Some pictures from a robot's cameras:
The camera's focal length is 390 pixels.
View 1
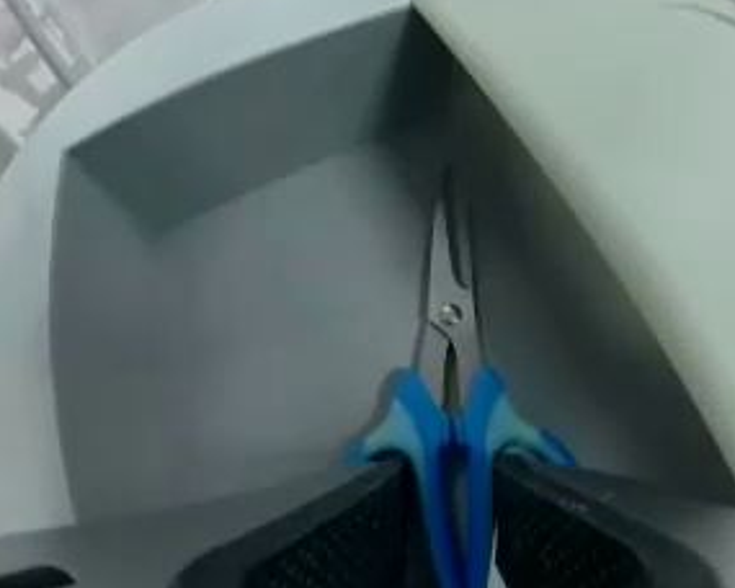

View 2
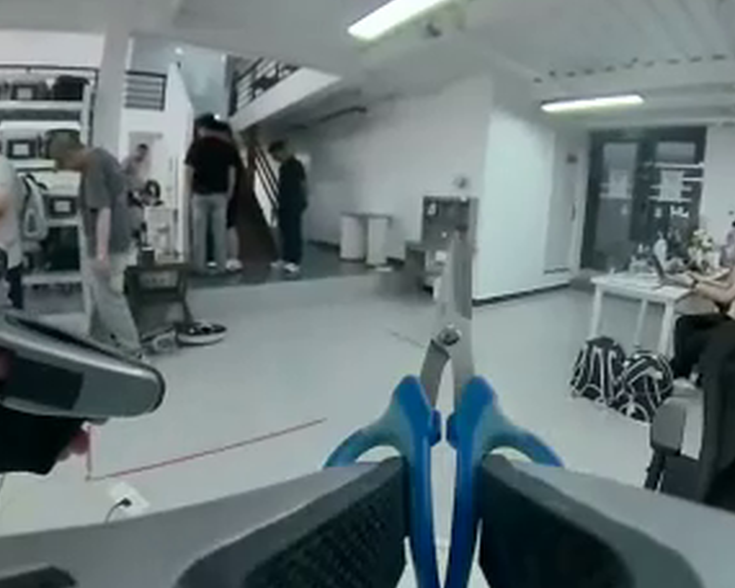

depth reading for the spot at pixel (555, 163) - 4.50 meters
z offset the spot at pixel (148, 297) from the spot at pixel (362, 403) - 1.06 meters
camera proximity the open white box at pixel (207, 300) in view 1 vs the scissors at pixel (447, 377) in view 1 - the scissors
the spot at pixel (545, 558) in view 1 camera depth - 0.07 meters
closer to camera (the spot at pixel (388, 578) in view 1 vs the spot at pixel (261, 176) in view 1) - the spot at pixel (388, 578) in view 1
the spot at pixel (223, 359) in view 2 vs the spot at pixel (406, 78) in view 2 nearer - the spot at pixel (223, 359) in view 2
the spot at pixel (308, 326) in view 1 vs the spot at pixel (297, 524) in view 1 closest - the spot at pixel (297, 524) in view 1
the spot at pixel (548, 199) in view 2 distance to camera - 4.56 meters
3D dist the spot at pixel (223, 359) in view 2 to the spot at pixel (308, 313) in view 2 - 1.23 meters
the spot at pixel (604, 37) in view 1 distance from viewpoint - 0.08 meters
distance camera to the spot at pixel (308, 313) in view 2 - 3.90 meters
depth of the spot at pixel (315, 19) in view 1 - 0.21 meters
